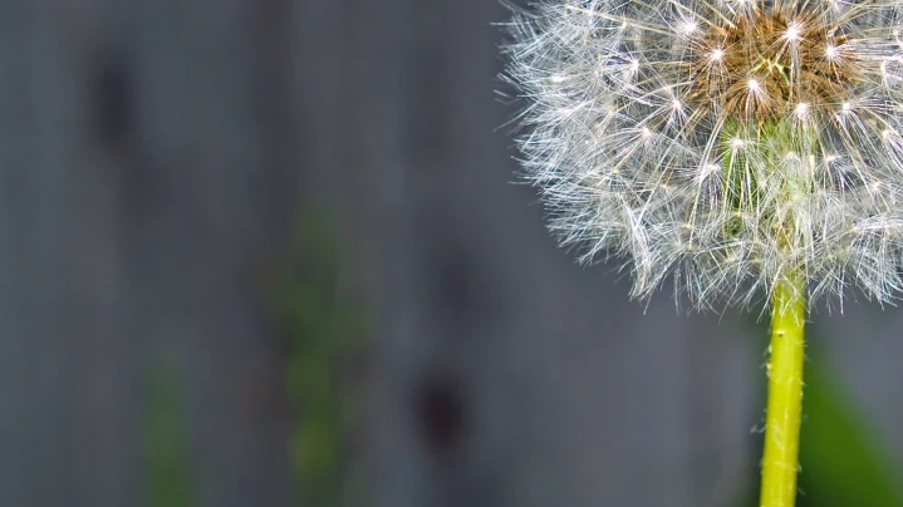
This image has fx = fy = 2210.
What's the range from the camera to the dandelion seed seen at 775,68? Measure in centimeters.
17.6
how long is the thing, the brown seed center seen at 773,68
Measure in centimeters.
1.4
